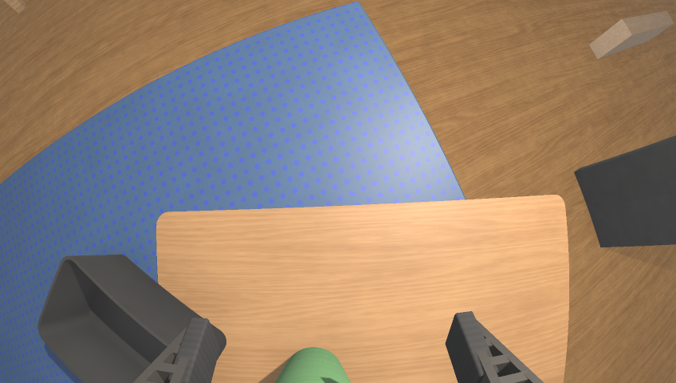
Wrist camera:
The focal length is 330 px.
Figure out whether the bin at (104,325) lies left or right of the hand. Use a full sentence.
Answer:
The side of the gripper that the bin at (104,325) is on is the left.
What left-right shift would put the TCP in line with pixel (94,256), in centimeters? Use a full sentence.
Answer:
The left/right gap between the gripper fingers and pixel (94,256) measures 18.1cm to the left.
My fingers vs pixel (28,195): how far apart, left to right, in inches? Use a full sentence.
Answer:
Laterally, pixel (28,195) lies away from the gripper tips by 12.9in to the left.
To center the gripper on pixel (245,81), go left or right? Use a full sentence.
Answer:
To reach pixel (245,81), the hand has to go left.
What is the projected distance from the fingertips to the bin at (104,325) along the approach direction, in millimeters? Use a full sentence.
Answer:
In the pointing direction, the distance still to close between the jaws and the bin at (104,325) is 92mm.
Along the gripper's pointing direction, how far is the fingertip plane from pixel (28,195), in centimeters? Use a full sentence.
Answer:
Measured along the approach axis, the fingertips are short of pixel (28,195) by 16.1cm.
